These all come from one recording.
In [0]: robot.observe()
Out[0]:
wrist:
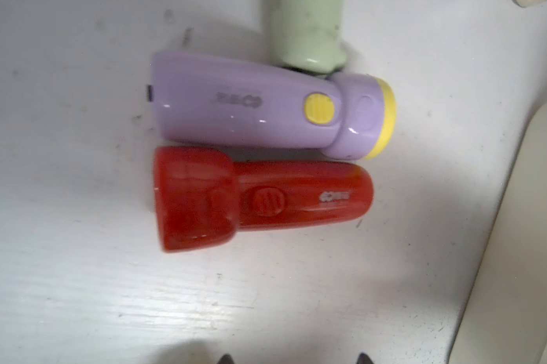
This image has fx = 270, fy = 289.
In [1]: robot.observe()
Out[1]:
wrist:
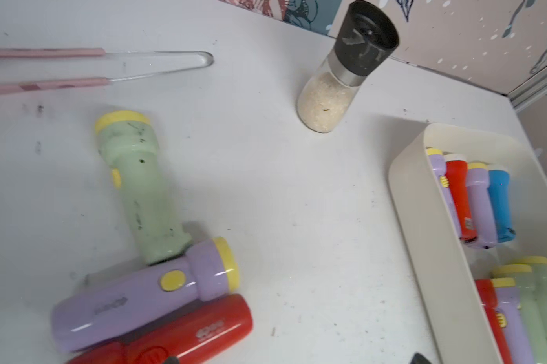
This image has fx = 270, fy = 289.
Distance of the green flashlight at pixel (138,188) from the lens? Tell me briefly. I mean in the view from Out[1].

I'd say 209 mm.

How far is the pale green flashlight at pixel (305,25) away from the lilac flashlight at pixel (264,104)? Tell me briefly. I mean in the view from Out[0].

About 42 mm, straight-line.

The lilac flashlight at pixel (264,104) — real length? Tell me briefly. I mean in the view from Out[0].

I'd say 111 mm.

